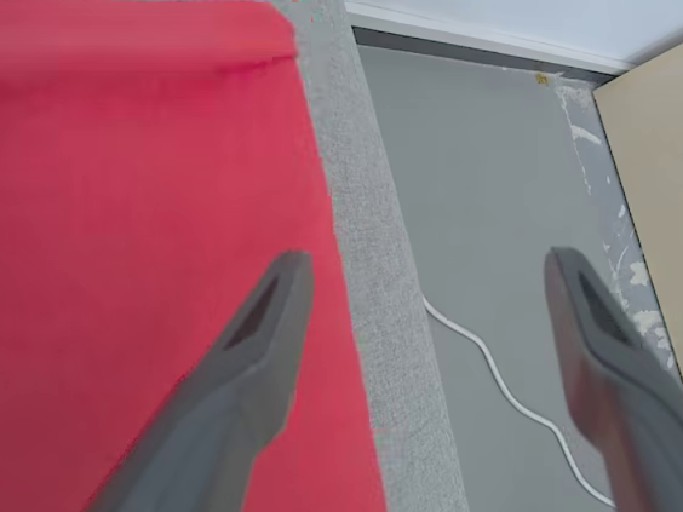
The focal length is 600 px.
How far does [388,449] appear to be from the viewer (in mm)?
227

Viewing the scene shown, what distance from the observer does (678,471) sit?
6.5 centimetres

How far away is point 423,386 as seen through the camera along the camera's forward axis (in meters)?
0.248

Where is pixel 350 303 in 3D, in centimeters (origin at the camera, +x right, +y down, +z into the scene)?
(0.4, 1.8, 23.4)

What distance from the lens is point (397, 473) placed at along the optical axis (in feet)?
0.741

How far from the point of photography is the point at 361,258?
24.4 cm

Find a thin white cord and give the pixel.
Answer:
(508,387)

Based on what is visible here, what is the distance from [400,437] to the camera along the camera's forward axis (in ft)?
0.760

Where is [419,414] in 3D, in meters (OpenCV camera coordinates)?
(0.032, 0.064, 0.241)

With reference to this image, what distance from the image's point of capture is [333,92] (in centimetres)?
26.0

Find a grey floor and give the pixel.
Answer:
(495, 170)

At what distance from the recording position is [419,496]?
22.9cm
